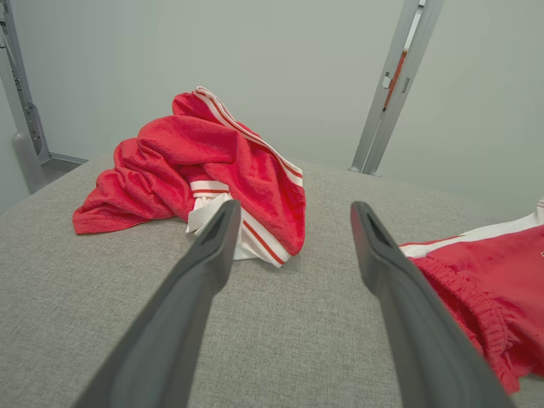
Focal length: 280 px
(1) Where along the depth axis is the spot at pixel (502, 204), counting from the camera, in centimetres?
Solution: 76.8
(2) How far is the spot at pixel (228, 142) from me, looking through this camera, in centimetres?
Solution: 29.1
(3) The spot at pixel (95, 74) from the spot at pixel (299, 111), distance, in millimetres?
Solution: 582
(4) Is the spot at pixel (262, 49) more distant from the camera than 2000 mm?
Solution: no
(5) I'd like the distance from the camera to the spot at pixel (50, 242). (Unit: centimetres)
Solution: 25.9
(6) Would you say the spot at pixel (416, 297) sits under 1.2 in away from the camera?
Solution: no
